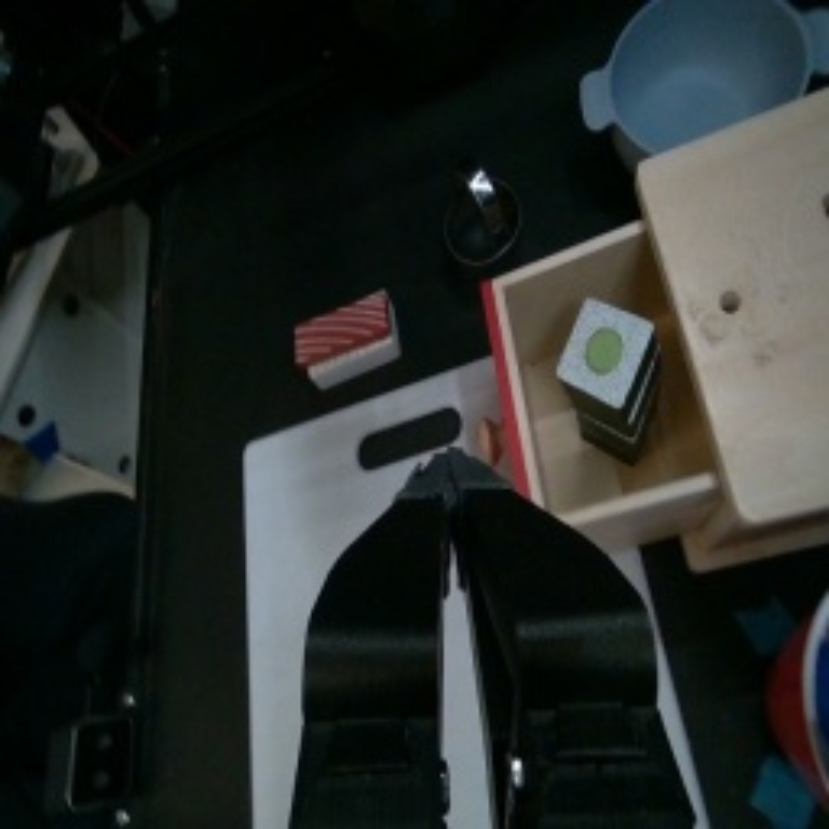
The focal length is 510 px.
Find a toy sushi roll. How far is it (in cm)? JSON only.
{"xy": [607, 357], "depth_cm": 26.3}
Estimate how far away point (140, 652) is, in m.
0.386
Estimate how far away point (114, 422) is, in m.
1.096
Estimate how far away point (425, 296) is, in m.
0.412
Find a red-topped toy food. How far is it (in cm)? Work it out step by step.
Pixel: (348, 331)
Endpoints: (296, 363), (394, 323)
Size in pixels = sqrt((394 - 296)^2 + (363 - 323)^2) = 106 px
True size ≈ 8.1 cm
Depth = focal length * true size / size in pixels = 510 * 8.1 / 106 = 39.0 cm
